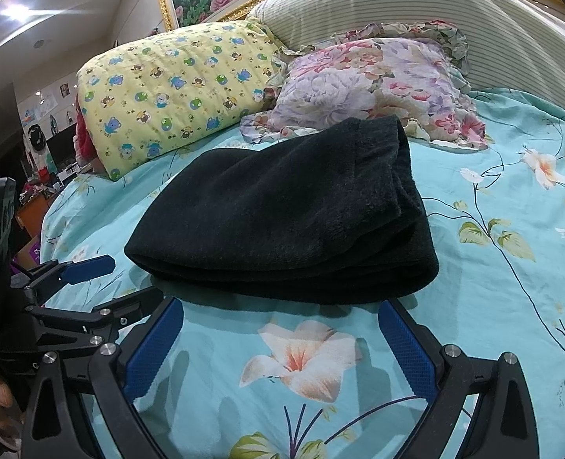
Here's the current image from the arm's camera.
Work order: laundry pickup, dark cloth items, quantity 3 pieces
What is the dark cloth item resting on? A bed with a light blue floral sheet
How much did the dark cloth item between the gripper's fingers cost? Can't tell from the photo
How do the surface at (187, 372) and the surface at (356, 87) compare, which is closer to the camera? The surface at (187, 372).
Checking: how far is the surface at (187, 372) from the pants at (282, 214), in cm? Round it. 12 cm.
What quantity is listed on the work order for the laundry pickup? The work order lists 3 pieces.
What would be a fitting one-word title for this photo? Folded
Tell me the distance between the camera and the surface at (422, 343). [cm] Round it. 7 cm.
